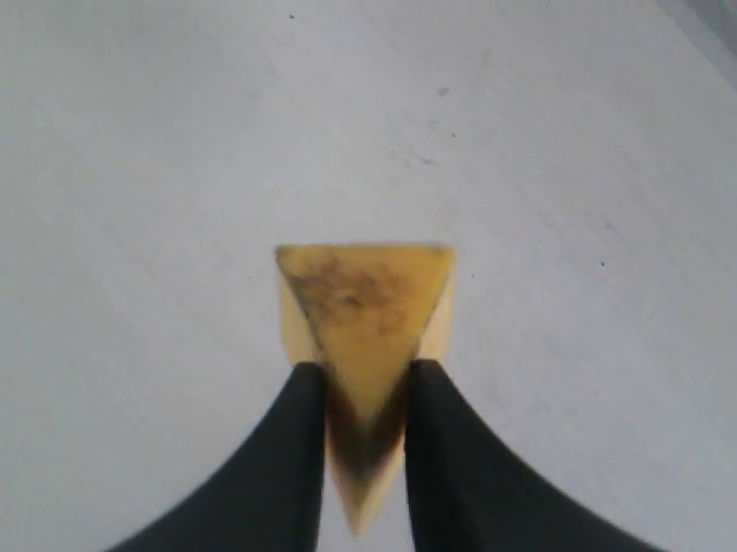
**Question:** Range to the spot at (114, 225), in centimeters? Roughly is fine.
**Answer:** About 22 cm.

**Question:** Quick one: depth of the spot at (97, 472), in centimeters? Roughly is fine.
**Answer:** About 21 cm.

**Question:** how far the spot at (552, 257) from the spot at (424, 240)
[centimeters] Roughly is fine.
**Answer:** About 5 cm.

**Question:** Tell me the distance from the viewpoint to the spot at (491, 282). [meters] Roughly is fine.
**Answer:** About 0.21 m.

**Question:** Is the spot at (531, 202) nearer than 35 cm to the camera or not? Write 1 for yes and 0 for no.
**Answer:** 1

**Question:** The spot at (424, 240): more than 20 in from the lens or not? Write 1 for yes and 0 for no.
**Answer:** 0

